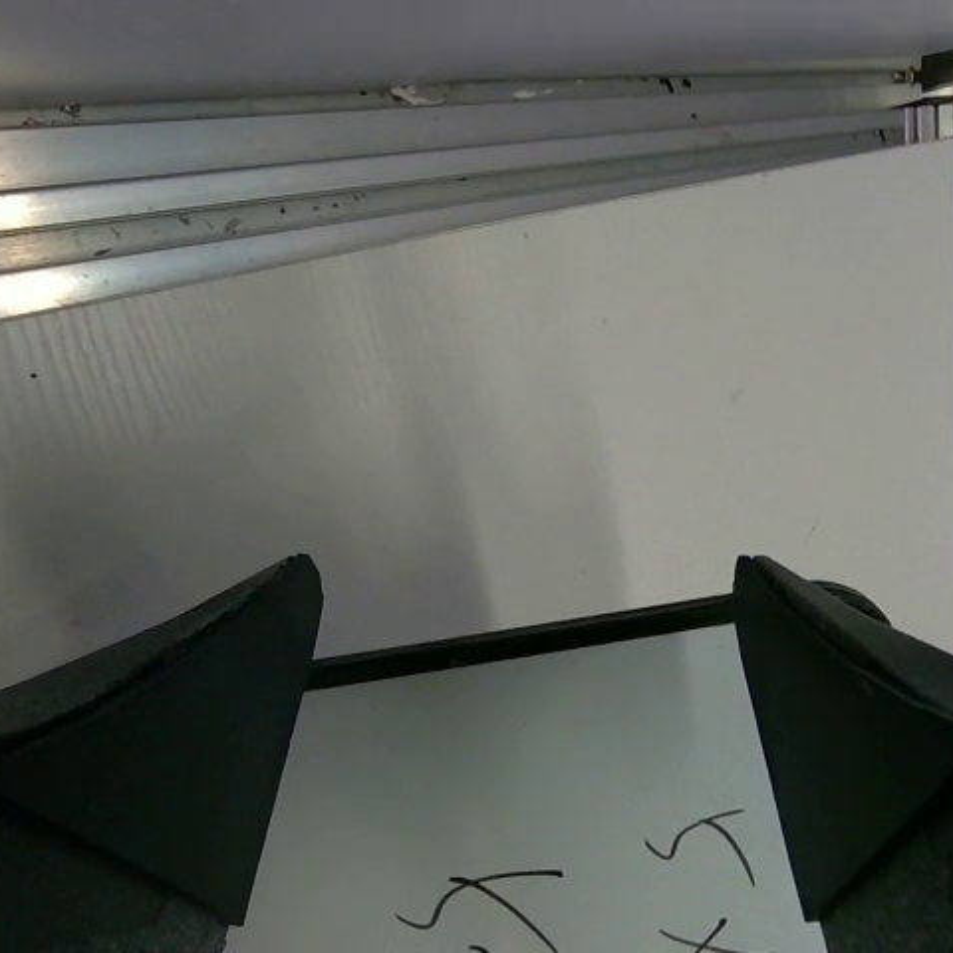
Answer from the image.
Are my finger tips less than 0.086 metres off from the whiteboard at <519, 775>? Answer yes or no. yes
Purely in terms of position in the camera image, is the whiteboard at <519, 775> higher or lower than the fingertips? lower
